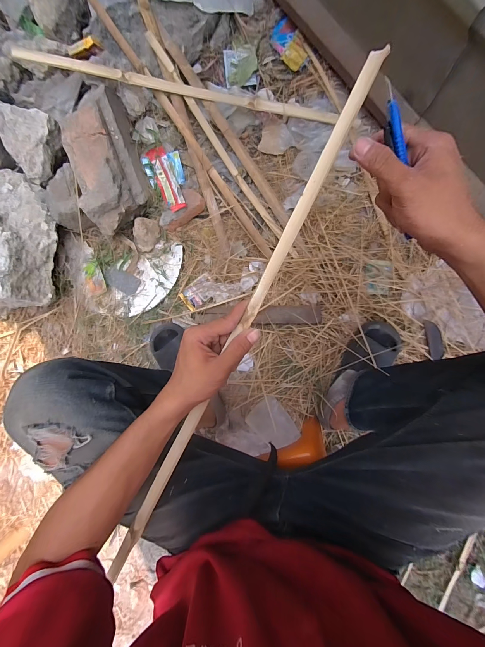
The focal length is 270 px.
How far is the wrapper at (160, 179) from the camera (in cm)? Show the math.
Endpoints: (154, 147), (178, 210)
True size ≈ 19.9 cm
Size in the image = √((178 - 154)² + (210 - 147)²) = 67 px
Depth = focal length · true size / size in the image = 270 · 19.9 / 67 = 80.2 cm
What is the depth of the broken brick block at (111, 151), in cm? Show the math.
Endpoints: (83, 95), (124, 226)
True size ≈ 37.2 cm
Size in the image = √((124 - 83)² + (226 - 95)²) = 137 px
Depth = focal length · true size / size in the image = 270 · 37.2 / 137 = 73.3 cm
